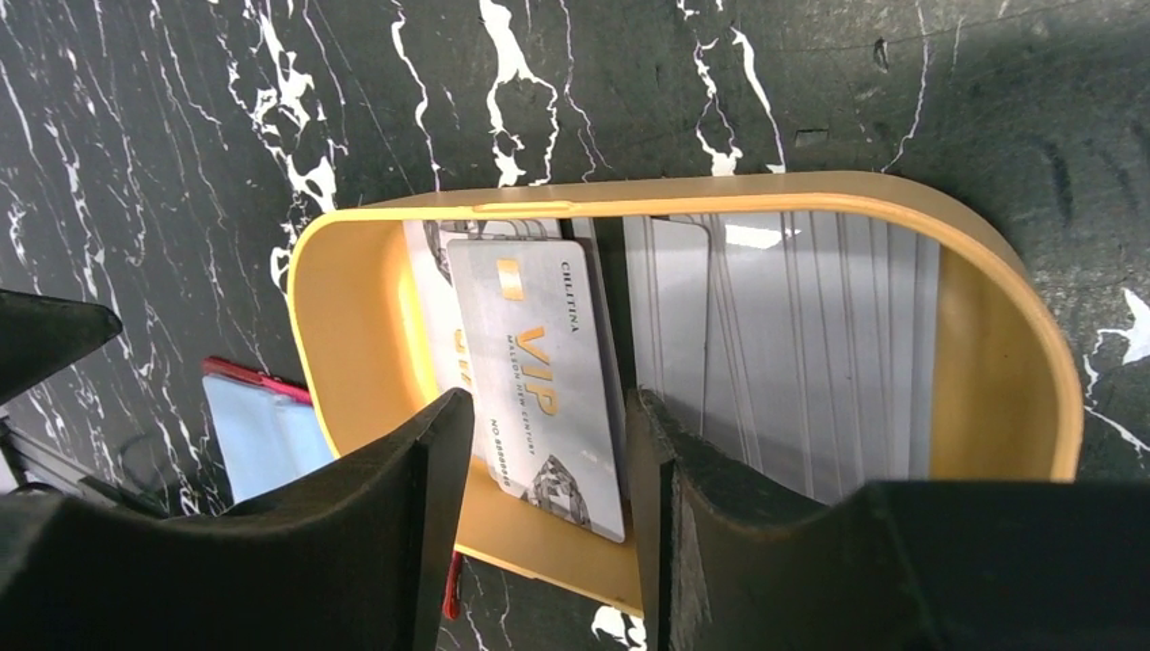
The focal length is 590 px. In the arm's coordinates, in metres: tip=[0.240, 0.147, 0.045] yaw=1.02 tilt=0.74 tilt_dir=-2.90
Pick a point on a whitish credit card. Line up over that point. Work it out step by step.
Whitish credit card: at (521, 278)
Spot straight below the gripper: (568, 384)
Error right in the picture ~ -0.014 m
Error up in the picture ~ 0.028 m
Picture right, in the arm's axes = (cos(yaw), sin(yaw)) = (cos(1.02), sin(1.02)) = (0.523, 0.852)
Picture up, in the arm's axes = (-sin(yaw), cos(yaw)) = (-0.852, 0.523)
Move = error right * picture right + error up * picture up = -0.014 * (0.523, 0.852) + 0.028 * (-0.852, 0.523) = (-0.031, 0.003) m
Target = tip + move = (0.240, 0.147) + (-0.031, 0.003) = (0.209, 0.150) m
Distance to move = sqrt((-0.031)**2 + 0.003**2) = 0.031 m
Lined up before the move (within 0.02 m)? 0.031 >= 0.02, so no
